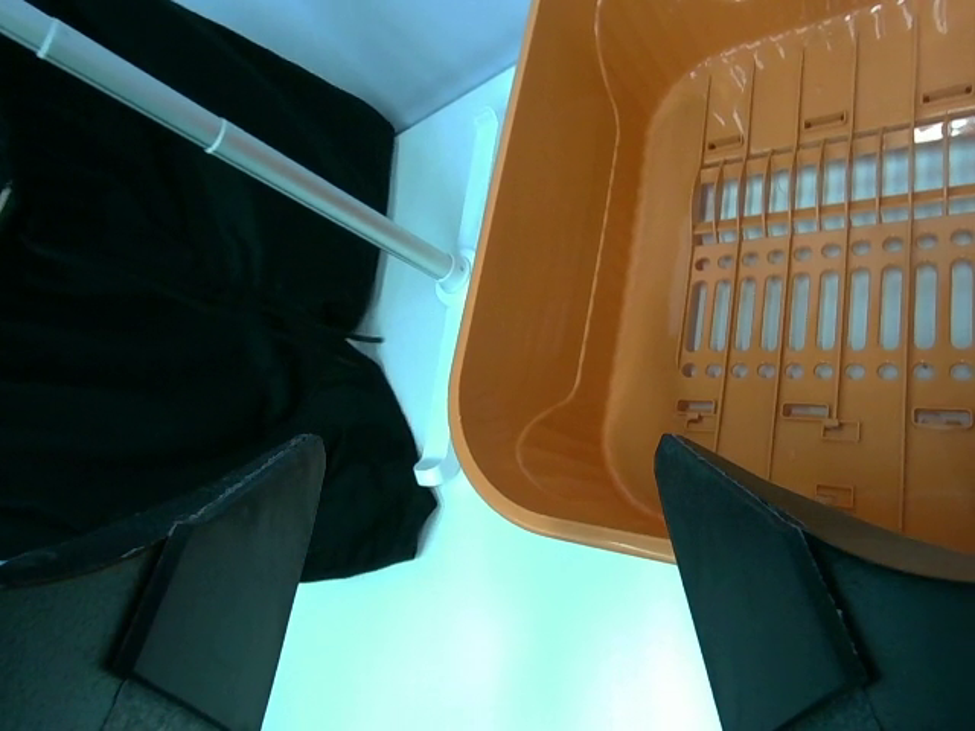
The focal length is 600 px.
how much left or right till im lined up with the basket at [732, 274]

right 160 millimetres

sideways move needed to align with the shorts at [168, 305]?

left 248 millimetres

from the fingertips, is the post at [229, 145] under 600 millimetres away

yes

What forward distance along the gripper's axis separates the fingertips from the basket at [732, 274]?

about 220 millimetres

